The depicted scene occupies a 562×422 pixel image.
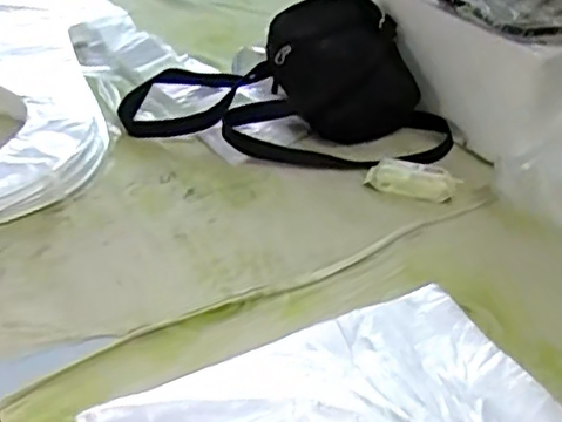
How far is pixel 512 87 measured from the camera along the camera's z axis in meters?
0.759

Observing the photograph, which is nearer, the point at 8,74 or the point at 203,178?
the point at 203,178

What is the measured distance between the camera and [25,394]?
1.740 feet

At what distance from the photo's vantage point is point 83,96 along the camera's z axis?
2.828ft

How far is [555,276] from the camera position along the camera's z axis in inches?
26.55

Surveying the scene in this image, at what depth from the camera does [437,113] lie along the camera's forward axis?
887 mm

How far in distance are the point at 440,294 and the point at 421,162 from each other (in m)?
0.221

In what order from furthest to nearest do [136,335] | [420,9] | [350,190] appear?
[420,9] > [350,190] > [136,335]

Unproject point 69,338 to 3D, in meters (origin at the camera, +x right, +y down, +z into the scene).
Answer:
(-0.169, 0.102, 0.579)

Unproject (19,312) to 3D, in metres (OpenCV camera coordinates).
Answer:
(-0.216, 0.084, 0.598)

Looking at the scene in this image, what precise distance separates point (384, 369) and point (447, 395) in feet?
0.165

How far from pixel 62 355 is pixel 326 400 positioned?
208 mm

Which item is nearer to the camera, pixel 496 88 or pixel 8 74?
pixel 496 88

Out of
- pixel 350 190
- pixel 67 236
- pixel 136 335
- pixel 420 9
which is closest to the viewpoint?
pixel 136 335

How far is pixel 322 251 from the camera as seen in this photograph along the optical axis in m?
0.675

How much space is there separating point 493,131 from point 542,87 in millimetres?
73

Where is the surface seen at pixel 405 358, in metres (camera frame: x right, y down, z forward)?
(0.098, 0.115, 0.563)

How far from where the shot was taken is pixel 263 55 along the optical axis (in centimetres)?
93.3

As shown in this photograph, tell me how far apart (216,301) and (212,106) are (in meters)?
0.309

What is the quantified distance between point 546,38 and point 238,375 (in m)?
0.483

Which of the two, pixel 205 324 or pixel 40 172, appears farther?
pixel 40 172

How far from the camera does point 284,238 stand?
2.277 ft

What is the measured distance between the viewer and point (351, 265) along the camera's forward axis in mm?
667
